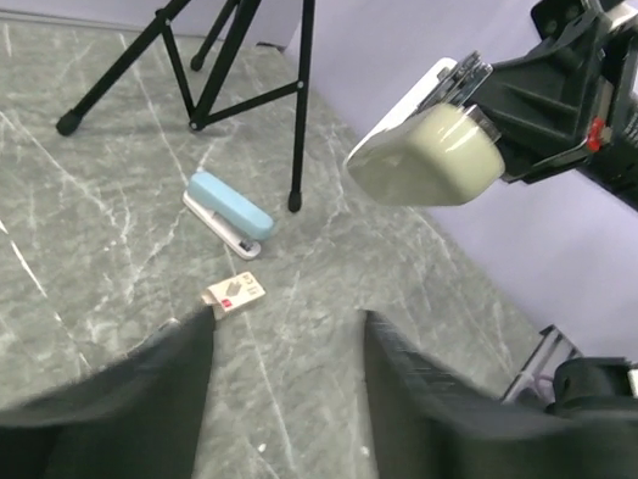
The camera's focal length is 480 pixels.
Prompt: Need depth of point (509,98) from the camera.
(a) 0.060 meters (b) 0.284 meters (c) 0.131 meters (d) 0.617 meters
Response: b

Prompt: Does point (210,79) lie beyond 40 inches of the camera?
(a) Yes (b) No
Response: b

